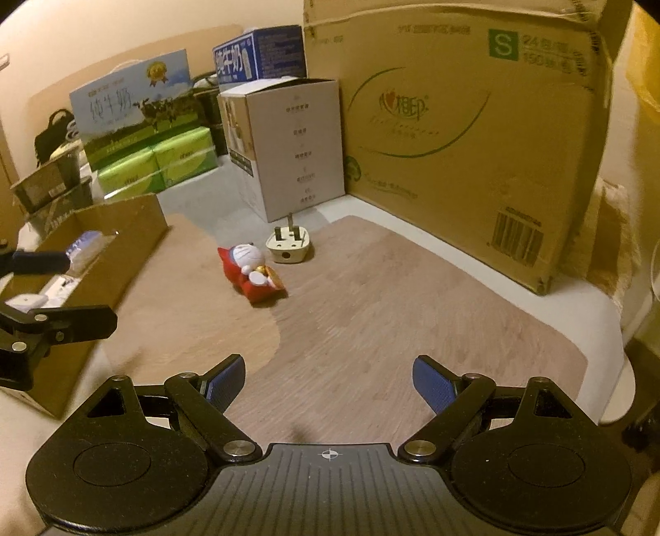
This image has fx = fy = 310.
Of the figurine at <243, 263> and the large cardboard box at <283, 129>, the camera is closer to the figurine.
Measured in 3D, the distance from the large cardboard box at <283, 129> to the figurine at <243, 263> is 18 centimetres.
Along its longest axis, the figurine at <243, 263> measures 6 centimetres.
